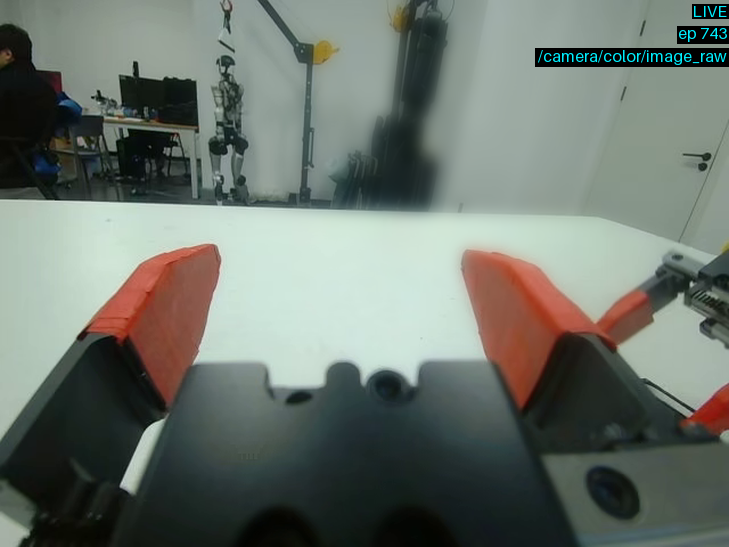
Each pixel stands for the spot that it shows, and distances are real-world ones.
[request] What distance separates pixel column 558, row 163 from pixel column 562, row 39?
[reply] Around 0.62 metres, point to point.
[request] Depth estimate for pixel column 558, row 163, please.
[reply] 1.99 metres.
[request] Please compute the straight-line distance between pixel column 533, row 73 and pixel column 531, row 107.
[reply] Roughly 0.16 metres in a straight line.
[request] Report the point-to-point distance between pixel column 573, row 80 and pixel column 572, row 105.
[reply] That's roughly 0.12 metres.
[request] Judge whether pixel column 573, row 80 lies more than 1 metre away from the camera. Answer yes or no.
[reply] yes
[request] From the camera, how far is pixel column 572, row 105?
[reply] The camera is 1.85 metres from pixel column 572, row 105.
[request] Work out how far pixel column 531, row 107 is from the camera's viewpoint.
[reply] About 1.84 metres from the camera.
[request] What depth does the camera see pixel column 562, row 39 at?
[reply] It's about 1.71 metres away.
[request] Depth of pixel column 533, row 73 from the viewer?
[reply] Depth: 1.76 metres.
